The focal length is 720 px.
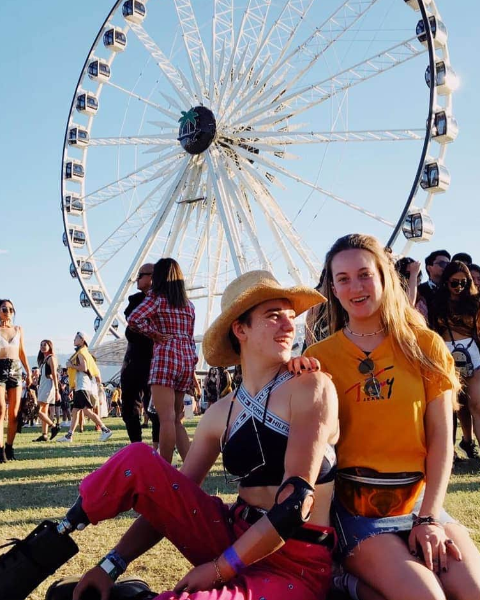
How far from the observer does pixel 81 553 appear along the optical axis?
11.1 ft

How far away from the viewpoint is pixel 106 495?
2.27m

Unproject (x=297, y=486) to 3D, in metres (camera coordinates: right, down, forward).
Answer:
(0.17, 0.55, 2.12)

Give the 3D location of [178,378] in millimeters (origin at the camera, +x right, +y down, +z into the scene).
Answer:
(-491, 622, 5705)

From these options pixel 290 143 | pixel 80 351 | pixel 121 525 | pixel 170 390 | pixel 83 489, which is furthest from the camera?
pixel 290 143

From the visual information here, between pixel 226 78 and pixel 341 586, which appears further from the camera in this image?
pixel 226 78

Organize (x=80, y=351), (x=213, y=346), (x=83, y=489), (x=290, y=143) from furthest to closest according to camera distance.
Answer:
1. (x=290, y=143)
2. (x=80, y=351)
3. (x=213, y=346)
4. (x=83, y=489)

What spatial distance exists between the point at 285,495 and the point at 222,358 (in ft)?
2.43

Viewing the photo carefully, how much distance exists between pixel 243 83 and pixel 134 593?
1806 cm

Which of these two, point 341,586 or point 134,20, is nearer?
point 341,586

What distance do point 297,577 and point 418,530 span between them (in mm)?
426

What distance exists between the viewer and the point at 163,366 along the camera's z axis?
562cm

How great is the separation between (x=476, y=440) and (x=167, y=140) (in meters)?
14.3

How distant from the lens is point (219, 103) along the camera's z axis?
19451mm

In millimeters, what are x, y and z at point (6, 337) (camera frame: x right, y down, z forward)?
(-2539, 405, 7745)

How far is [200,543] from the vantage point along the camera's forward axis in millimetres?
2425

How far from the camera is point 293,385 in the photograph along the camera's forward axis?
91.3 inches

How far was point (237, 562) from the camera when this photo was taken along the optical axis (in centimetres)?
215

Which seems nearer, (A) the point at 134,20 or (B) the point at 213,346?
(B) the point at 213,346

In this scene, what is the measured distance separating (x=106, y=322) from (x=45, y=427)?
10593 mm

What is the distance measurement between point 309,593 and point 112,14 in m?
20.7

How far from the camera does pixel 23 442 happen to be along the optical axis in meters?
10.7

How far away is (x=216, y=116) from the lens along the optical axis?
19.2m
